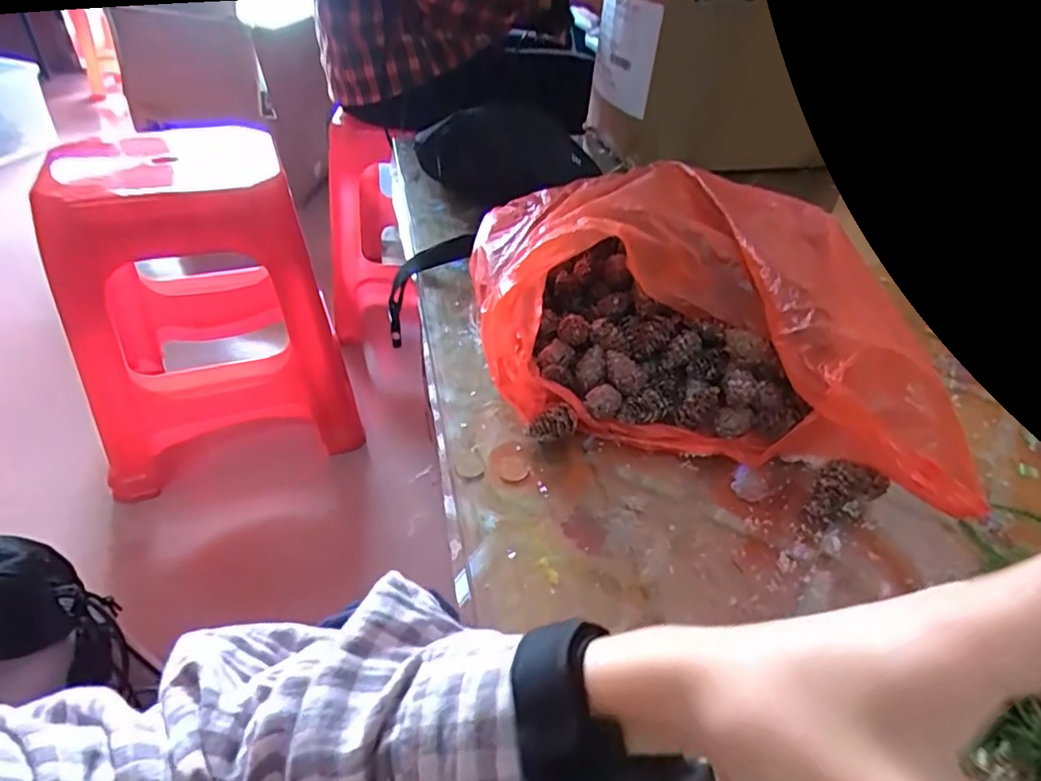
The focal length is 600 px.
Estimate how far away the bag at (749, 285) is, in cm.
46.1
